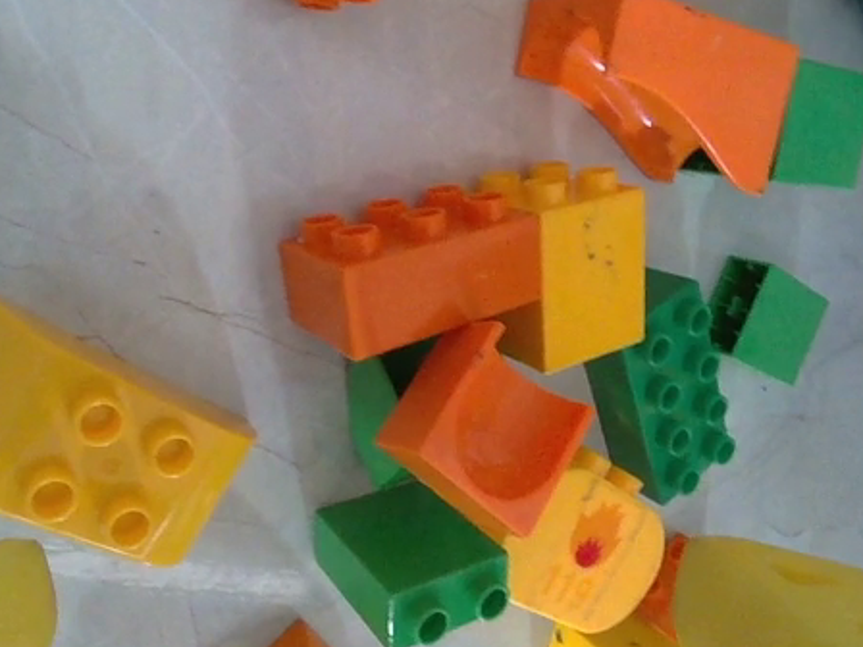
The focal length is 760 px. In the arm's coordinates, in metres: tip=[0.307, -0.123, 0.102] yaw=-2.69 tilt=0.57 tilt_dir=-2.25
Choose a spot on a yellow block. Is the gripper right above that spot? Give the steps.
Yellow block: at (45, 430)
Going straight down, the gripper lands at: (192, 410)
Gap right in the picture ≈ -0.027 m
Gap up in the picture ≈ 0.002 m
Picture right, in the arm's axes = (cos(yaw), sin(yaw)) = (cos(-2.69), sin(-2.69)) = (-0.900, -0.436)
Picture up, in the arm's axes = (-sin(yaw), cos(yaw)) = (0.436, -0.900)
Move = gap right · picture right + gap up · picture up = -0.027 · (-0.900, -0.436) + 0.002 · (0.436, -0.900) = (0.025, 0.010) m
Target = tip + move = (0.307, -0.123) + (0.025, 0.010) = (0.332, -0.113) m
Distance to move = √(0.025² + 0.010²) = 0.027 m
Lined up (within 0.02 m)? 0.027 ≥ 0.02, so no
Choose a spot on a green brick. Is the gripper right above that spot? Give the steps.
Green brick: at (767, 314)
Going straight down, the gripper lands at: (192, 410)
Gap right in the picture ≈ 0.184 m
Gap up in the picture ≈ -0.004 m
Picture right, in the arm's axes = (cos(yaw), sin(yaw)) = (cos(-2.69), sin(-2.69)) = (-0.900, -0.436)
Picture up, in the arm's axes = (-sin(yaw), cos(yaw)) = (0.436, -0.900)
Move = gap right · picture right + gap up · picture up = 0.184 · (-0.900, -0.436) + (-0.004) · (0.436, -0.900) = (-0.167, -0.077) m
Target = tip + move = (0.307, -0.123) + (-0.167, -0.077) = (0.140, -0.200) m
Distance to move = √((-0.167)² + (-0.077)²) = 0.184 m
Lined up (within 0.02 m)? 0.184 ≥ 0.02, so no
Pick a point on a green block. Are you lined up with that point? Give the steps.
Green block: at (661, 405)
Going straight down, the gripper lands at: (192, 410)
Gap right in the picture ≈ 0.132 m
Gap up in the picture ≈ -0.023 m
Picture right, in the arm's axes = (cos(yaw), sin(yaw)) = (cos(-2.69), sin(-2.69)) = (-0.900, -0.436)
Picture up, in the arm's axes = (-sin(yaw), cos(yaw)) = (0.436, -0.900)
Move = gap right · picture right + gap up · picture up = 0.132 · (-0.900, -0.436) + (-0.023) · (0.436, -0.900) = (-0.129, -0.037) m
Target = tip + move = (0.307, -0.123) + (-0.129, -0.037) = (0.178, -0.160) m
Distance to move = √((-0.129)² + (-0.037)²) = 0.134 m
Lined up (within 0.02 m)? 0.134 ≥ 0.02, so no
